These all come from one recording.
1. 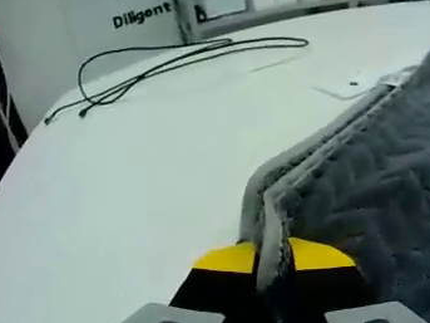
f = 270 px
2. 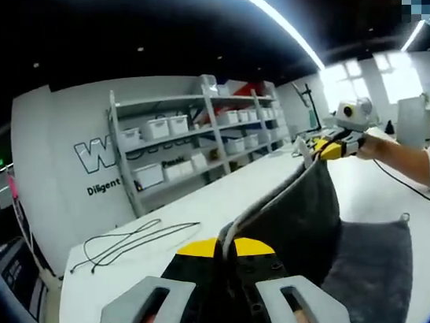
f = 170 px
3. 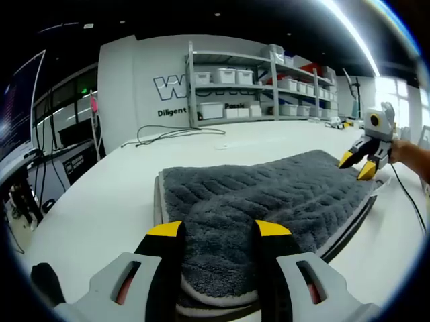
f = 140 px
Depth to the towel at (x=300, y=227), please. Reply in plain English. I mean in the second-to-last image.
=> I'd estimate 18.8 centimetres.
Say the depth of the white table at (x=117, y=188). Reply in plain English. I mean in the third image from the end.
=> The camera is 22.2 centimetres from the white table at (x=117, y=188).
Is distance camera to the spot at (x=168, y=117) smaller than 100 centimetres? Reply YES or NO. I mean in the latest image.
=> NO.
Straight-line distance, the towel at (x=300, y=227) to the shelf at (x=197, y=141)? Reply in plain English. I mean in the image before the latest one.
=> They're about 300.3 centimetres apart.
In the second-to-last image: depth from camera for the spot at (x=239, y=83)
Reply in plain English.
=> 449.8 centimetres, roughly.
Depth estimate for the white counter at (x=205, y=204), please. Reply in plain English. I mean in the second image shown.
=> Estimated at 72.9 centimetres.
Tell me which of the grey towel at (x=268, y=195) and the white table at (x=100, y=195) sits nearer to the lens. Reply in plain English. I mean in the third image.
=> The grey towel is closer to the camera.
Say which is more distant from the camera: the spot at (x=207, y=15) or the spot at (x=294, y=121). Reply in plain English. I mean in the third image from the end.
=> Looks like the spot at (x=207, y=15).
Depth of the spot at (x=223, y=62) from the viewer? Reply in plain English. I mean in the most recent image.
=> I'd estimate 226.7 centimetres.
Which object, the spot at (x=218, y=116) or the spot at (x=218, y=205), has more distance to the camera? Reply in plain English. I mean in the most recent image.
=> The spot at (x=218, y=116).
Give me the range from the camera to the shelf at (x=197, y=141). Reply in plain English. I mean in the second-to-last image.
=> It's roughly 312.0 centimetres from the lens.
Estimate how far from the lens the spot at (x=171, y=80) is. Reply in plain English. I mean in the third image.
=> Roughly 223.3 centimetres from the viewpoint.
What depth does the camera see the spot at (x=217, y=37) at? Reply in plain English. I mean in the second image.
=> Close to 223.7 centimetres.
